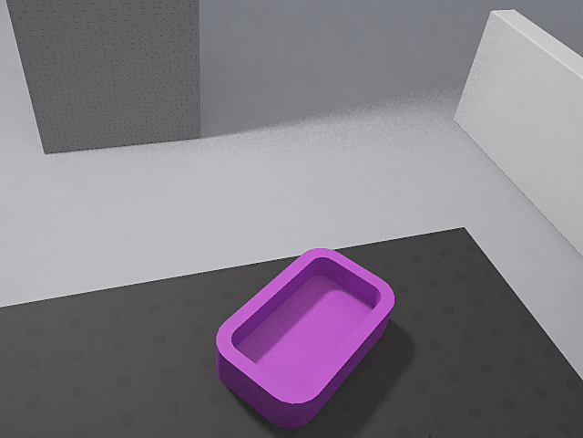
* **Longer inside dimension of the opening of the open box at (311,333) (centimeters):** 8.0
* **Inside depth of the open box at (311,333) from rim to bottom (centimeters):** 1.6
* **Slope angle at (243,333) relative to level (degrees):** 89
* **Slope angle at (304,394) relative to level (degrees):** 0
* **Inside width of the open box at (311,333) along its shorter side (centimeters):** 4.4
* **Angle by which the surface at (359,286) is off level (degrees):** 90
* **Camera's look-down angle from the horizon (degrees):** 42
